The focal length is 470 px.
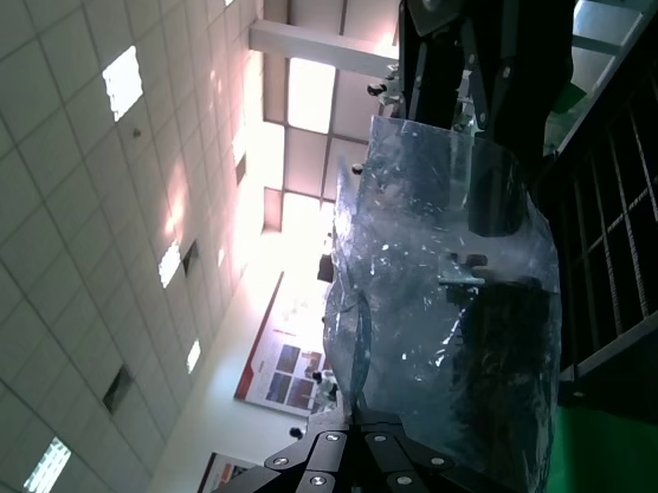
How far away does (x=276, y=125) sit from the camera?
24.199ft

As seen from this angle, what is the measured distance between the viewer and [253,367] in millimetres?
7310

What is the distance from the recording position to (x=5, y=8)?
231.4 cm

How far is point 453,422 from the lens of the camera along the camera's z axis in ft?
0.56

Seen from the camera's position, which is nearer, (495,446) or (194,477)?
(495,446)

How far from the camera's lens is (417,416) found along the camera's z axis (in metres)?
0.17

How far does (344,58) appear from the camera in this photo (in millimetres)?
6060

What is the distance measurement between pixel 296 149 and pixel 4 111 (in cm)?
538.9

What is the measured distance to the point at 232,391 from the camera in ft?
23.42

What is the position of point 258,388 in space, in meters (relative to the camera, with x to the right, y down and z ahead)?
(-1.069, 2.155, 7.099)

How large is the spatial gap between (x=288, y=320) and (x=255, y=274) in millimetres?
1176

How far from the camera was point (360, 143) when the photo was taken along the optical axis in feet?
24.21

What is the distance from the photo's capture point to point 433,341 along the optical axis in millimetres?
174

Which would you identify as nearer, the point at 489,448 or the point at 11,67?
the point at 489,448

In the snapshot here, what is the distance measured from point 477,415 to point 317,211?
8145 millimetres

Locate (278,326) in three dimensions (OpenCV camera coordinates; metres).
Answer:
(-0.836, 1.337, 7.784)

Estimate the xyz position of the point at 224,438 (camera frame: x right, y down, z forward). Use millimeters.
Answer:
(-1515, 2773, 6757)

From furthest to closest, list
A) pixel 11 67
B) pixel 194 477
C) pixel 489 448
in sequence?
1. pixel 194 477
2. pixel 11 67
3. pixel 489 448

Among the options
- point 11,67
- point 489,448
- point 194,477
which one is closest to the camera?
point 489,448

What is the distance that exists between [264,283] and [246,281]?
32.4cm

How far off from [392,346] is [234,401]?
741.6cm

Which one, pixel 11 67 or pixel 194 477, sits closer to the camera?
pixel 11 67

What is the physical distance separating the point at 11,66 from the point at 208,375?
5660 mm
